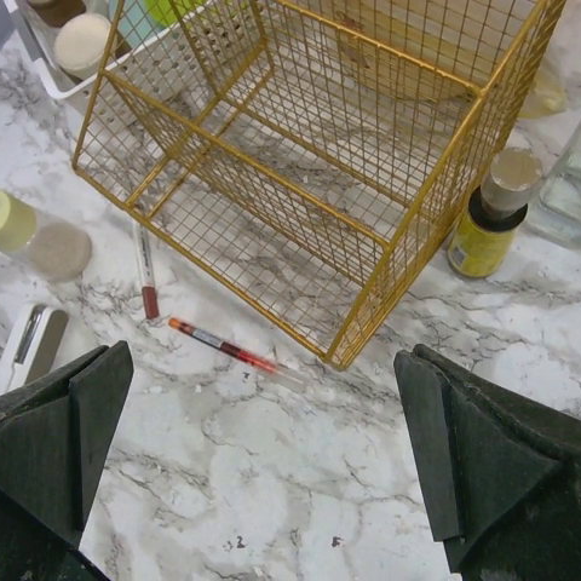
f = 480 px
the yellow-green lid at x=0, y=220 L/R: left
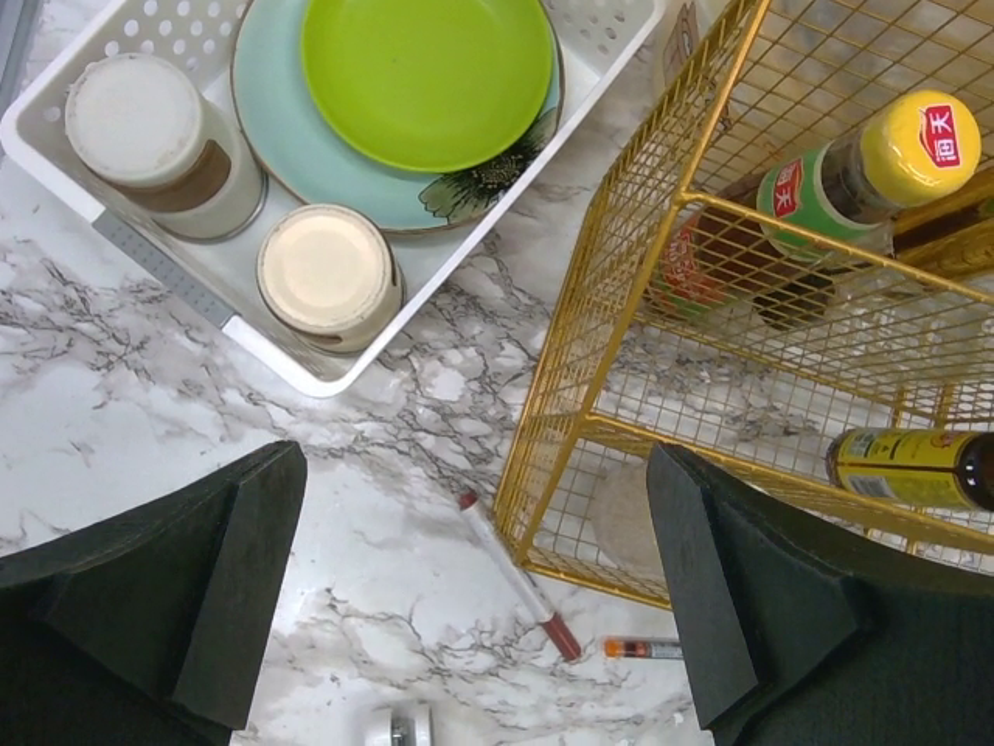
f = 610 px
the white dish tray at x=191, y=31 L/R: left
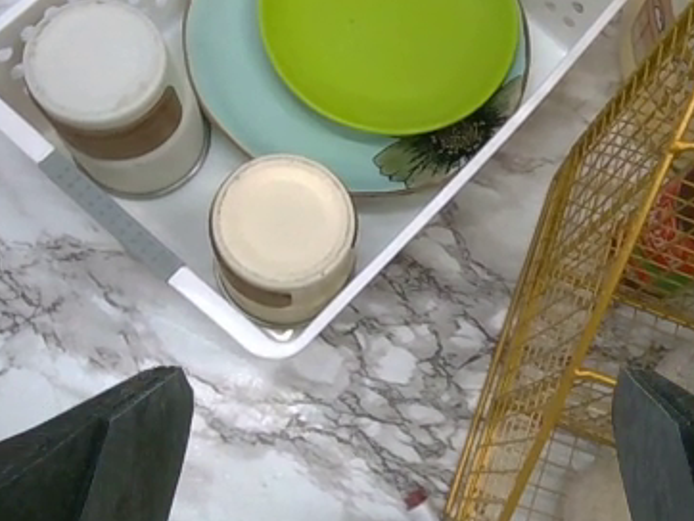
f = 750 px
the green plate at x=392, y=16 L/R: left
